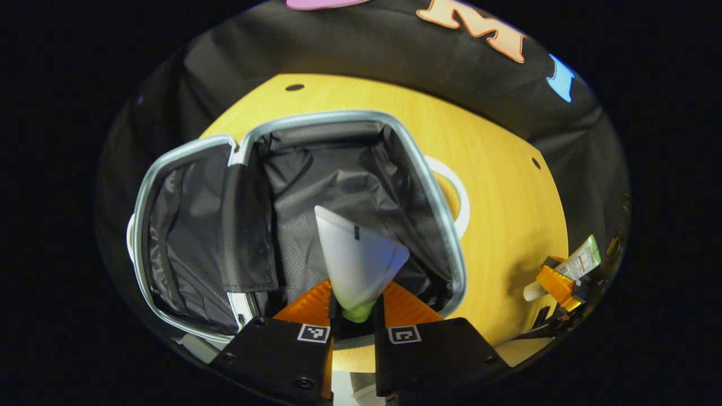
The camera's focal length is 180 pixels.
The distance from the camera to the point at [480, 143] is 0.390 meters.
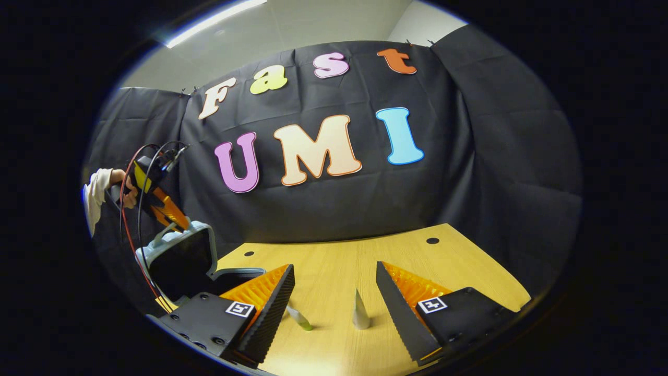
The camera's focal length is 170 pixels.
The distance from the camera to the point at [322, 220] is 0.746 meters.
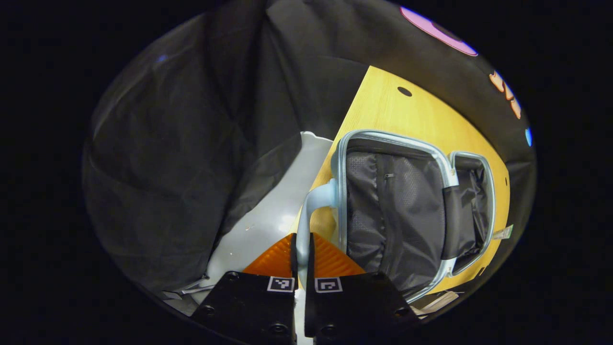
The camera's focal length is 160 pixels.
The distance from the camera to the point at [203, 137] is 0.379 meters.
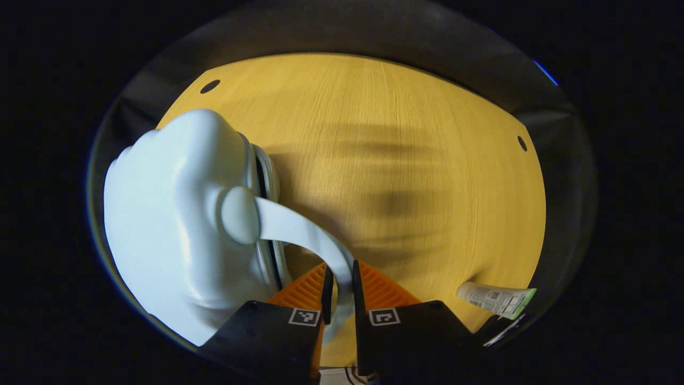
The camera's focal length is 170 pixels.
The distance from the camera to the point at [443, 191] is 0.201 meters.
